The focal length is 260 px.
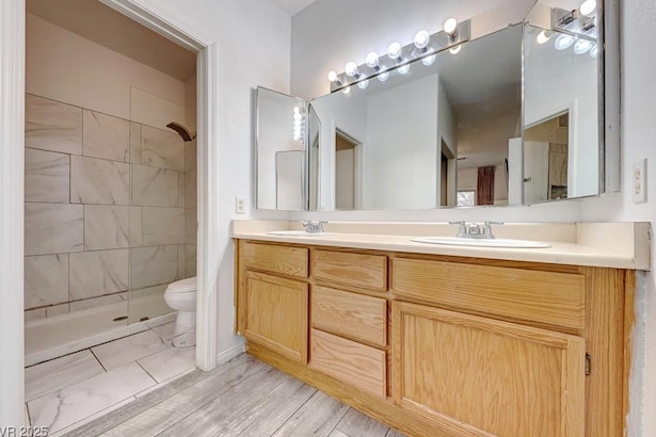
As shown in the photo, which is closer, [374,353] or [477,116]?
[374,353]

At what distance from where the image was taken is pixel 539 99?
115 cm

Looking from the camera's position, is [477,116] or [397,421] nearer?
[397,421]

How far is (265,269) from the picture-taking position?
152 cm

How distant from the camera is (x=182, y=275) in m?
2.87

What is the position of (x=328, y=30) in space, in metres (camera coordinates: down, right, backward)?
(-1.39, 0.00, -1.92)

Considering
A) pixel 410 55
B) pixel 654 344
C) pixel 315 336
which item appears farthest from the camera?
pixel 410 55

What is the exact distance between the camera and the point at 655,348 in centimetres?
62

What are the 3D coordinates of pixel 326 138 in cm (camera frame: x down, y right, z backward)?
(-59, -1, -192)

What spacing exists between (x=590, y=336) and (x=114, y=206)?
10.5 feet

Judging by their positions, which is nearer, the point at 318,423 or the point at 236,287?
the point at 318,423

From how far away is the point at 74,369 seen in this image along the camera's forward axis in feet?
5.08

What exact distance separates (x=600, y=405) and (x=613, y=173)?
69 cm

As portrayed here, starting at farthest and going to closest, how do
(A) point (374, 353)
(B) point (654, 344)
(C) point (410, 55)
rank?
(C) point (410, 55)
(A) point (374, 353)
(B) point (654, 344)

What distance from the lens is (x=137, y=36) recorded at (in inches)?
83.7

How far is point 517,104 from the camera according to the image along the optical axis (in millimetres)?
1226

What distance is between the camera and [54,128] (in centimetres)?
207

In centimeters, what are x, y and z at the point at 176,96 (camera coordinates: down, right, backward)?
(-131, -163, -280)

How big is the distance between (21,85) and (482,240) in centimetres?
189

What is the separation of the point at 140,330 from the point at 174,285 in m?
0.51

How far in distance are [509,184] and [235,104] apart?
5.42 ft

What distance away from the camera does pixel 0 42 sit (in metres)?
0.90

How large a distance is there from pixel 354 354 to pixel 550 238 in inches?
39.0
